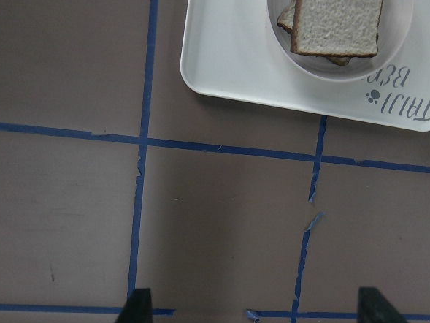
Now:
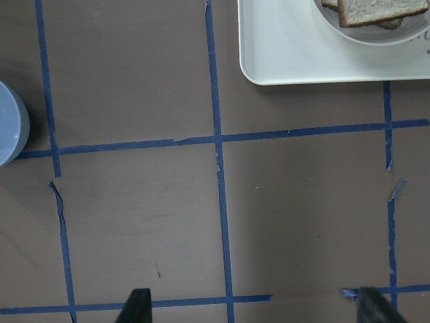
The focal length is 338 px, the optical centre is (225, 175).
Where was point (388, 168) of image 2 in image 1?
[309, 200]
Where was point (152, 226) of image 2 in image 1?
[52, 225]
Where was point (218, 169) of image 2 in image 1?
[138, 174]
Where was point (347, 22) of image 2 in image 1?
[298, 49]
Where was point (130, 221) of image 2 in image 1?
[26, 215]
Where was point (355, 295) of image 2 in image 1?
[257, 317]
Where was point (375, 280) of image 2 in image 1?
[278, 305]
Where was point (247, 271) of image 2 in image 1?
[153, 284]
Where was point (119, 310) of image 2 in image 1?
[0, 311]
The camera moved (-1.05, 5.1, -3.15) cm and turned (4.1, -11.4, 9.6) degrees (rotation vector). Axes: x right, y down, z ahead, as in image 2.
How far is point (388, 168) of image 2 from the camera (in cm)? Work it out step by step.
In image 1: (309, 200)
Lens distortion: small
With the camera's turn undone = (309, 200) rotated by (-4.1, 11.4, -9.6) degrees = (391, 206)
Shift in y = 206 - 168 = 38 px
Pixels from centre = 206 - 175 = 31 px
Depth = (focal length × move down - pixels from centre × move ahead) / shift = (338 × 5.1 - 31 × (-3.15)) / 38 = (1723.8 - (-97.65)) / 38 = 1821.45 / 38 = 47.9 cm
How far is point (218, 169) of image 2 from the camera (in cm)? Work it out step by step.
In image 1: (138, 174)
Lens distortion: small
With the camera's turn undone = (138, 174) rotated by (-4.1, 11.4, -9.6) degrees = (210, 206)
Shift in y = 206 - 169 = 37 px
Pixels from centre = 206 - 175 = 31 px
Depth = (focal length × move down - pixels from centre × move ahead) / shift = (338 × 5.1 - 31 × (-3.15)) / 37 = (1723.8 - (-97.65)) / 37 = 1821.45 / 37 = 49.2 cm
